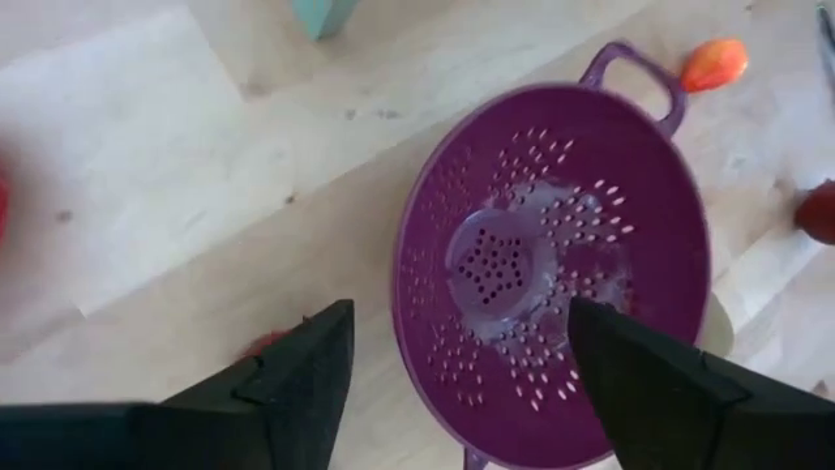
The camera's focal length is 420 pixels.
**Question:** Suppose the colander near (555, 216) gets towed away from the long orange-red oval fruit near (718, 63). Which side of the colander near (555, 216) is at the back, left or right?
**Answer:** right

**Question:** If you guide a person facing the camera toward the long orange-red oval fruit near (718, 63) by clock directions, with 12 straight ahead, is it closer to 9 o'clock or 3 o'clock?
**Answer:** 9 o'clock

